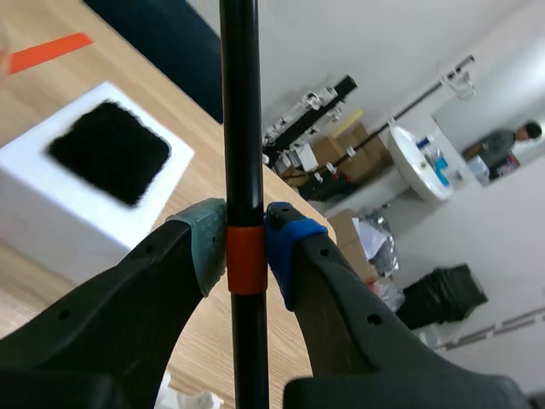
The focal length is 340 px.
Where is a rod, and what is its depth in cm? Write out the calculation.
Pixel: (247, 264)
Endpoints: (227, 205), (262, 203)
Size in the image = √((262 - 227)² + (205 - 203)²) = 35 px
Real size ≈ 1.1 cm
Distance = focal length · real size / size in the image = 340 · 1.1 / 35 = 10.7 cm
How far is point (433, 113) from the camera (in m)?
2.33
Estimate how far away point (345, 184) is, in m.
2.36
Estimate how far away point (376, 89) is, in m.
2.21
